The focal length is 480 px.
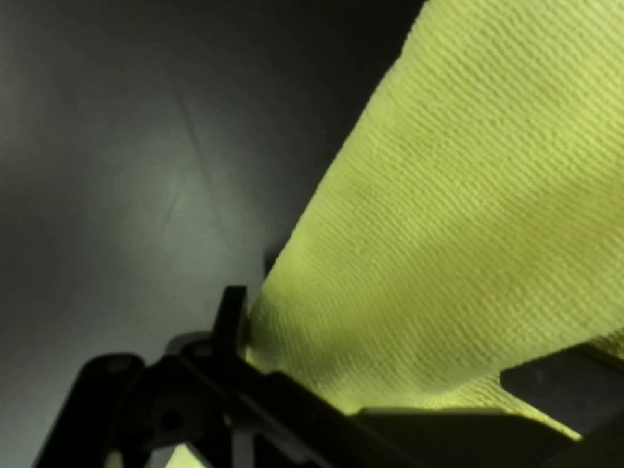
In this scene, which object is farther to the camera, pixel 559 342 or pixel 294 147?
pixel 294 147

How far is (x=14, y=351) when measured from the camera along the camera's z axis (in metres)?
0.223

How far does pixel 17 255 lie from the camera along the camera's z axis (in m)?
0.199

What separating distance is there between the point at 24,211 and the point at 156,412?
4.90 inches

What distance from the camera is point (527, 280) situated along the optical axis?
0.409 feet

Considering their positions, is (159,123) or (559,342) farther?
(159,123)

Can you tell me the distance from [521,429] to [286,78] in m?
0.104

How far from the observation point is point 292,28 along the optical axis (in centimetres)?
13.1

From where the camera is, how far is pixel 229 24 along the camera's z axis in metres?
0.136

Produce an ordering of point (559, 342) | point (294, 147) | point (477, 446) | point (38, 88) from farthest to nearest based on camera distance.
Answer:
point (38, 88) > point (294, 147) > point (559, 342) > point (477, 446)

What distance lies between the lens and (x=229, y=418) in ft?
0.311

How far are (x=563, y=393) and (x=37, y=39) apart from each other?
0.641 feet

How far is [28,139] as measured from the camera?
17.4 centimetres

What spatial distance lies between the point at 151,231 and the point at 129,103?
0.149 ft

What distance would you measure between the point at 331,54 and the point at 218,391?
9.1 centimetres

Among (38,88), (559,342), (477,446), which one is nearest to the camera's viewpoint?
(477,446)

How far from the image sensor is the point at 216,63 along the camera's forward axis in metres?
0.141

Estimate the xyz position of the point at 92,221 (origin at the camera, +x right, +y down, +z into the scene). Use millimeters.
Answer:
(-84, -5, 179)

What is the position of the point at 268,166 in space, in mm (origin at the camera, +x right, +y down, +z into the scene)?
(-14, -21, 148)

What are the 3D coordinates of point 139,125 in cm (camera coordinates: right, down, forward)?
(-5.8, -3.6, 15.7)

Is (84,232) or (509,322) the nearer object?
(509,322)

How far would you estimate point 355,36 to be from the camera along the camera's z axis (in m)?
0.127

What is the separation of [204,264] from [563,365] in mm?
115
